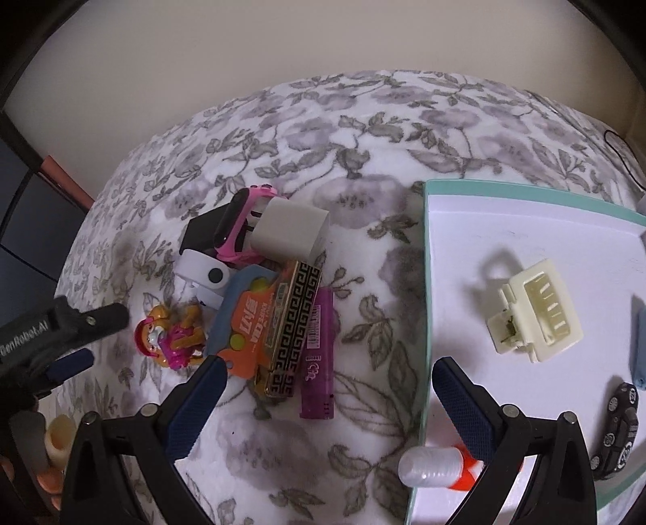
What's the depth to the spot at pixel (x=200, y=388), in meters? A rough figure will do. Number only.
0.08
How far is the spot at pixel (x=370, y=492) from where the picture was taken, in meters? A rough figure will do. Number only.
0.11
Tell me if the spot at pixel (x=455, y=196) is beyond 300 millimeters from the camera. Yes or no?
No.
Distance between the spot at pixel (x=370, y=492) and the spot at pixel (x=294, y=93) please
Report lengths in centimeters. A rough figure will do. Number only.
46
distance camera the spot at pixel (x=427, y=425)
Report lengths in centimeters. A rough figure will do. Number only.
11
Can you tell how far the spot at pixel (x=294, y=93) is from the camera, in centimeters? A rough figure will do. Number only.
29
